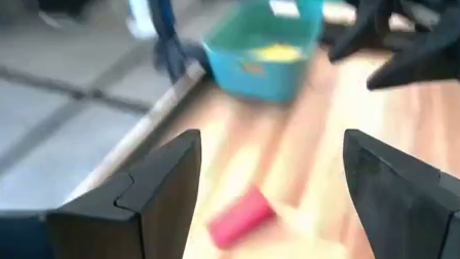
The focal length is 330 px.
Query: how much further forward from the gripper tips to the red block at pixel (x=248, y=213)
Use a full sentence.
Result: To be level with the red block at pixel (x=248, y=213), the gripper must still advance 6.1 inches.
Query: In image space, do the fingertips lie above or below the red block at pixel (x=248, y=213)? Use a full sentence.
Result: In the picture, the fingertips are above the red block at pixel (x=248, y=213).
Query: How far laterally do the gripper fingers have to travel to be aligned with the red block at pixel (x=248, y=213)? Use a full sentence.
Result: In the left-right direction, the red block at pixel (x=248, y=213) is displaced from the claw by 0.3 inches left.
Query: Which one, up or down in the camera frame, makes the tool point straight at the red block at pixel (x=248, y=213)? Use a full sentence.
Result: The gripper, to aim squarely at the red block at pixel (x=248, y=213), must move in the image down.
